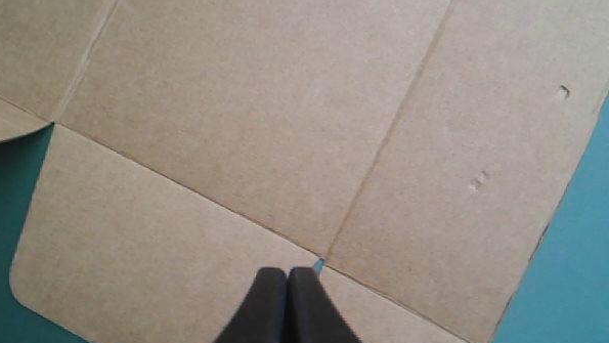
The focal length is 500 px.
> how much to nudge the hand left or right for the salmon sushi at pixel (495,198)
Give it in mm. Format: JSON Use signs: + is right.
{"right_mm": null}
> Where in the image can you see the box? Format: JSON
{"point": [261, 82]}
